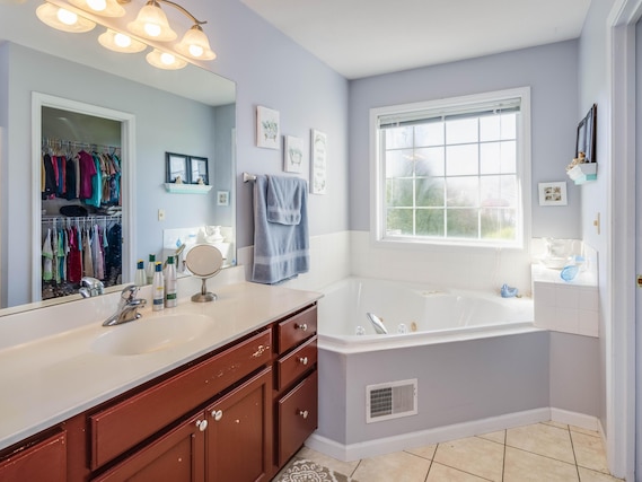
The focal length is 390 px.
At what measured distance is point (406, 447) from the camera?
2020 millimetres

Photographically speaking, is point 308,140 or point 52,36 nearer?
point 52,36

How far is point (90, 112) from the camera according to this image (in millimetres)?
1483

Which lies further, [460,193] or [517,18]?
[460,193]

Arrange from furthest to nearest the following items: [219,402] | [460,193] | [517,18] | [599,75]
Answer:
[460,193] → [517,18] → [599,75] → [219,402]

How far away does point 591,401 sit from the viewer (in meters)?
2.17

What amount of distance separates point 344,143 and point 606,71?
2.01 meters

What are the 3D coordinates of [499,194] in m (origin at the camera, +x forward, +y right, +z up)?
(3.08, 1.42, 0.37)

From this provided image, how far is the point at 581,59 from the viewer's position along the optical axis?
2.56 m

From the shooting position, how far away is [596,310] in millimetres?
2113

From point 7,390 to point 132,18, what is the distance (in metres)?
1.46

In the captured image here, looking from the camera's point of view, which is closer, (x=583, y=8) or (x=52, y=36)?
(x=52, y=36)

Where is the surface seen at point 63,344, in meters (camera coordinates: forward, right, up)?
(1.25, -0.83, -0.34)

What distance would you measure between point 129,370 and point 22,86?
3.32ft

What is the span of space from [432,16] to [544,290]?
5.79 ft

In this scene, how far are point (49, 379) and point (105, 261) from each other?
2.13 feet

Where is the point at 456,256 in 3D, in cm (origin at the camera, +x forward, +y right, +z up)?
(315, 110, -13)

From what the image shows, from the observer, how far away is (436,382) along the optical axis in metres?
2.06

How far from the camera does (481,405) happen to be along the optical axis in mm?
2148

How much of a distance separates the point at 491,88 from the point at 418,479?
2693mm

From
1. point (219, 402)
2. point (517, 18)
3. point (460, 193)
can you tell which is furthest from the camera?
point (460, 193)

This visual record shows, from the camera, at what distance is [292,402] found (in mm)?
1725

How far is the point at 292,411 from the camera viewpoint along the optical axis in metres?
1.73
